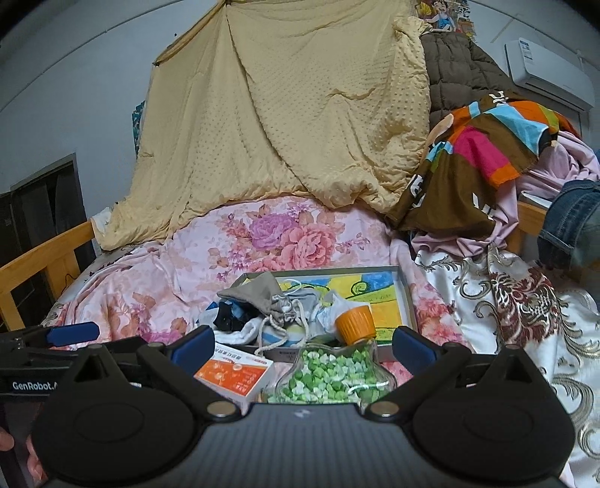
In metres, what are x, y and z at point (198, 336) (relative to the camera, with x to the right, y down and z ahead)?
(-0.046, 0.033, 0.112)

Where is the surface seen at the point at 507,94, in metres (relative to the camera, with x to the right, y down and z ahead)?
(0.588, -0.481, 0.532)

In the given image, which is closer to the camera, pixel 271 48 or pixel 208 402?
pixel 208 402

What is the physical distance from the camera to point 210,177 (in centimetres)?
85.3

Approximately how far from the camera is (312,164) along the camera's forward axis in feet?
2.712

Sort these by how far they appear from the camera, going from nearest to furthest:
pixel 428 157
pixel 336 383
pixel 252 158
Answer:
1. pixel 336 383
2. pixel 428 157
3. pixel 252 158

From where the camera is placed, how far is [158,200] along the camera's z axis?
0.900 m

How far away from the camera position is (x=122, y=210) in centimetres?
78.2

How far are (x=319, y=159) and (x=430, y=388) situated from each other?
0.867 m

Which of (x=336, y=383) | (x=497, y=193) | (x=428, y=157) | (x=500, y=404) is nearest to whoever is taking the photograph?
(x=500, y=404)

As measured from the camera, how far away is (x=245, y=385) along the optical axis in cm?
31.5

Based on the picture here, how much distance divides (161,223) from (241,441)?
0.886 meters

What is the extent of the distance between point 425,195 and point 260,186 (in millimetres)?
469

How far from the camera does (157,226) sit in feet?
2.570

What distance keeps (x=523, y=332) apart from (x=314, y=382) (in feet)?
0.952

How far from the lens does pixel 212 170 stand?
861 mm

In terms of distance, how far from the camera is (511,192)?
1.464 ft

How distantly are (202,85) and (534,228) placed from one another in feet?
4.008

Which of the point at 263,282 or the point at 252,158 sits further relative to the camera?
the point at 252,158

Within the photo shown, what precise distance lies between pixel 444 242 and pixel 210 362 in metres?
0.512

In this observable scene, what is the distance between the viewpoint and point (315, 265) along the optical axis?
687 millimetres

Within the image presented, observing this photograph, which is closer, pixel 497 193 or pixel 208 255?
pixel 497 193

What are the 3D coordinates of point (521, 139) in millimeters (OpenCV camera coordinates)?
(465, -259, 417)
